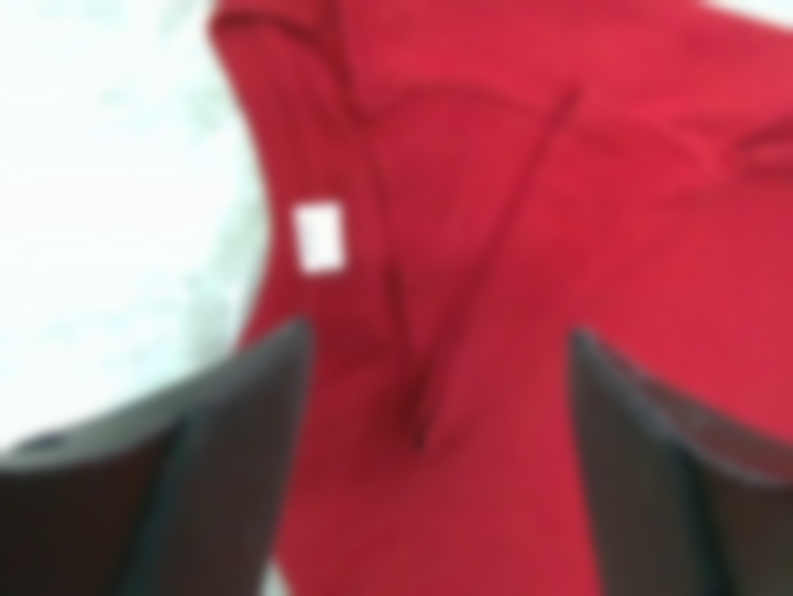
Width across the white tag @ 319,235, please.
1.7 cm

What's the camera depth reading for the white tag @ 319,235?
23.5 cm

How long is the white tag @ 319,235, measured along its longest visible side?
2.7 cm

